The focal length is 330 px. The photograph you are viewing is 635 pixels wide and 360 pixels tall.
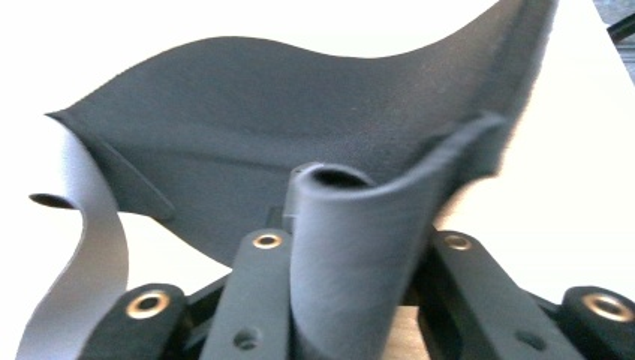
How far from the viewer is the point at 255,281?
0.209 feet

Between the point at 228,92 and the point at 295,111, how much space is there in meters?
0.038

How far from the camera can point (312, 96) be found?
165 millimetres

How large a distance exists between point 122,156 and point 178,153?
32 millimetres

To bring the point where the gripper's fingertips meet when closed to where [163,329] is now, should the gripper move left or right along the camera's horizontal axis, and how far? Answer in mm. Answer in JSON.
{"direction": "left", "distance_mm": 35}

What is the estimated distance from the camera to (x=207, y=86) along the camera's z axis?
17.3cm

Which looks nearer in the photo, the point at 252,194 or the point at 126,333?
the point at 126,333

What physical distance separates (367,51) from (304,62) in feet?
0.125

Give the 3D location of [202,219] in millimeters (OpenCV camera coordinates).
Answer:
(-51, 18, 147)

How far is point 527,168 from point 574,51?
82 millimetres

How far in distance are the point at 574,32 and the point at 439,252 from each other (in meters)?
0.167

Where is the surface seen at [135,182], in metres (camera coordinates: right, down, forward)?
(-0.091, 0.001, 0.163)

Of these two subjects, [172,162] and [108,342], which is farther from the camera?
[172,162]

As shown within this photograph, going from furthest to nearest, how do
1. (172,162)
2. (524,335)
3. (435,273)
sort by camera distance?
(172,162) > (435,273) > (524,335)

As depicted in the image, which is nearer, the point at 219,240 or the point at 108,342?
the point at 108,342

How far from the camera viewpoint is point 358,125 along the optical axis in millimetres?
152

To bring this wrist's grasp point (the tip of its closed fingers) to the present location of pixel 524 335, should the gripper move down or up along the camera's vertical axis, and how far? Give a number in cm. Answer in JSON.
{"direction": "down", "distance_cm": 1.7}

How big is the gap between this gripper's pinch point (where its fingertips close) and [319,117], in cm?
6.1

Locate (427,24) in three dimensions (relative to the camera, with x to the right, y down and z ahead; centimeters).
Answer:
(6.3, -8.8, 18.5)

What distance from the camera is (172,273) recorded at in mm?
134

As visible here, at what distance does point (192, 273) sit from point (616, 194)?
0.557 feet

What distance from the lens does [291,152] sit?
15.1cm

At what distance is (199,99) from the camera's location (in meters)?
0.171

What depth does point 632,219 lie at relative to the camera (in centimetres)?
11.9

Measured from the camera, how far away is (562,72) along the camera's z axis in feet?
0.510

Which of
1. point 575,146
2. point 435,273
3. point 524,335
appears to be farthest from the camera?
point 575,146

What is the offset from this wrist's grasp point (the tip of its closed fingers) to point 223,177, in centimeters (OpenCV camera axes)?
(-5.2, -0.7, 4.1)
